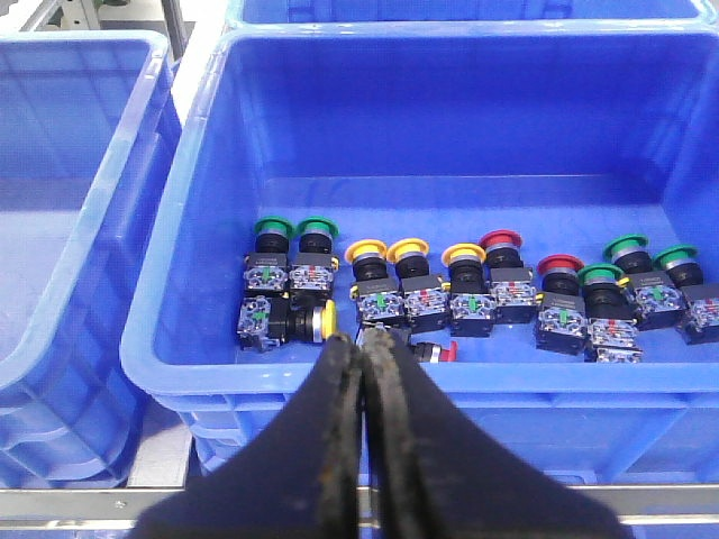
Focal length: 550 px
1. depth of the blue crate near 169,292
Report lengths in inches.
12 in
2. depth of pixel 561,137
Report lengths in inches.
21 in
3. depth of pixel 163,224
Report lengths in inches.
13 in
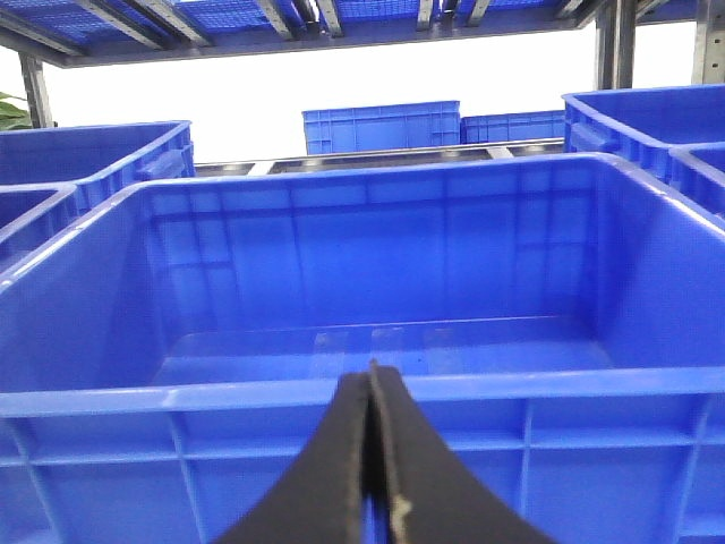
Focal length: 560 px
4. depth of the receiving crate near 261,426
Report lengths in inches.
9 in
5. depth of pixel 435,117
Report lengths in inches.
59 in
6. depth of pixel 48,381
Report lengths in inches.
14 in
